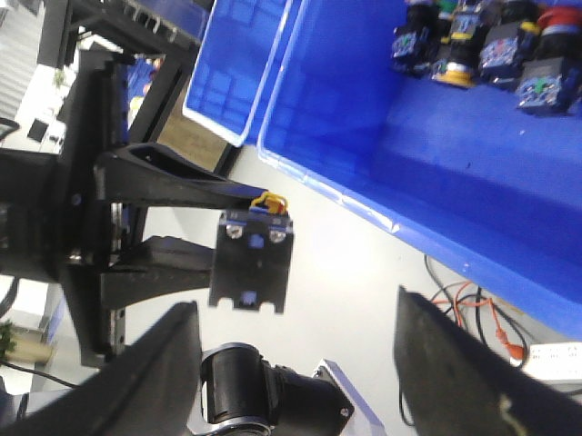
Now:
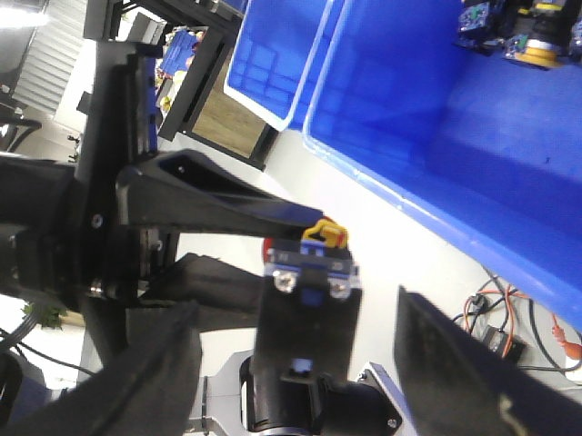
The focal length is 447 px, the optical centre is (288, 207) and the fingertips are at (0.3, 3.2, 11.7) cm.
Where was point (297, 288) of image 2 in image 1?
[244, 236]
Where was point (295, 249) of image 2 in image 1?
[243, 212]
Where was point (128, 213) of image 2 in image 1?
[105, 190]
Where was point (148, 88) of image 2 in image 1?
[122, 90]
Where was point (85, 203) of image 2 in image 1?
[67, 183]
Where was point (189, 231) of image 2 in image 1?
[156, 204]
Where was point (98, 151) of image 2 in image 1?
[79, 141]
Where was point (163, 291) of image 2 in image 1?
[132, 261]
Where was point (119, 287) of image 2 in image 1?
[95, 255]
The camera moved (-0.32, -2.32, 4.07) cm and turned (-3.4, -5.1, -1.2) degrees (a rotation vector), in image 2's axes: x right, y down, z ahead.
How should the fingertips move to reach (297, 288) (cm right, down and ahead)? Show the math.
Match in image 1: (244, 236)
Lens distortion: small
Without the rotation = (244, 236) rotated by (3.4, 5.1, 1.2) degrees = (284, 209)
Parallax in y = 209 − 288 = -79 px
Pixels from centre = 209 − 207 = 2 px
Depth = (focal length × move down − pixels from centre × move ahead) / parallax = (447 × (-2.32) − 2 × 4.07) / (-79) = (-1037.04 − 8.14) / (-79) = -1045.18 / (-79) = 13.2 cm
Right of the camera = (x − centre x) × depth / focal length = (297 − 288) × 13.2 / 447 = 0.3 cm
Down from the camera = (y − centre y) × depth / focal length = (288 − 207) × 13.2 / 447 = 2.4 cm
From the fingertips = (right, down, depth) − fingertips = (0.3, 2.4, 13.2) − (0.3, 3.2, 11.7) = (0.0, -0.8, 1.5) cm
Would the fingertips close on that exact spot? no
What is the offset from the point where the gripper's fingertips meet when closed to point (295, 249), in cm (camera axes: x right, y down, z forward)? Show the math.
Match in image 1: (243, 212)
Lens distortion: small
Without the rotation = (243, 212) rotated by (3.4, 5.1, 1.2) degrees = (283, 185)
Parallax in y = 185 − 249 = -64 px
Pixels from centre = 185 − 207 = -22 px
Depth = (focal length × move down − pixels from centre × move ahead) / parallax = (447 × (-2.32) − (-22) × 4.07) / (-64) = (-1037.04 − (-89.54)) / (-64) = -947.5 / (-64) = 14.8 cm
Right of the camera = (x − centre x) × depth / focal length = (295 − 288) × 14.8 / 447 = 0.2 cm
Down from the camera = (y − centre y) × depth / focal length = (249 − 207) × 14.8 / 447 = 1.4 cm
From the fingertips = (right, down, depth) − fingertips = (0.2, 1.4, 14.8) − (0.3, 3.2, 11.7) = (-0.1, -1.8, 3.1) cm
Would the fingertips close on that exact spot? no
